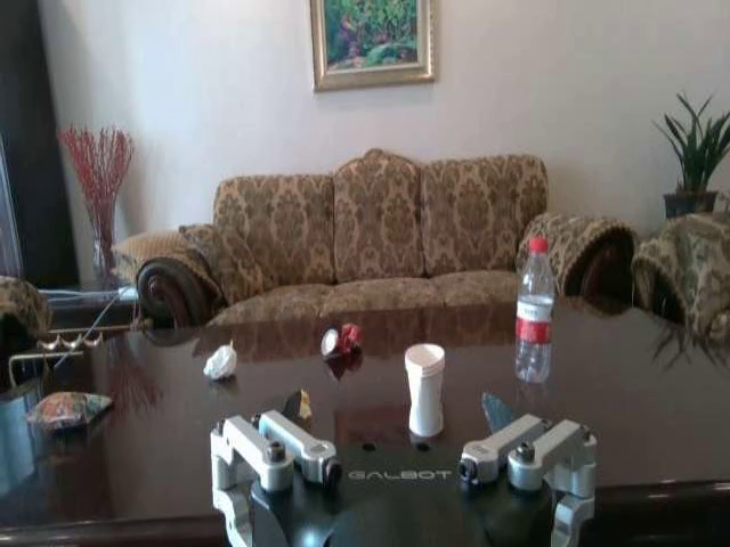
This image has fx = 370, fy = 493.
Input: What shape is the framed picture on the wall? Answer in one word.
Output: Rectangular
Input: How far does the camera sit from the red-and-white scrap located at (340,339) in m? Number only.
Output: 0.90
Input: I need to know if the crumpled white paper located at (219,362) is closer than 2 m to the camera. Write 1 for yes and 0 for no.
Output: 1
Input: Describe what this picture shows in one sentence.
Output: A robot gripper faces a dark, glossy table with a bottle, a white cup and some crumpled litter on it, with a patterned sofa behind.
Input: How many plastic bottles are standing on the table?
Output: Just one
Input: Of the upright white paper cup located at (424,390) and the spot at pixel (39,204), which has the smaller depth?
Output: upright white paper cup located at (424,390)
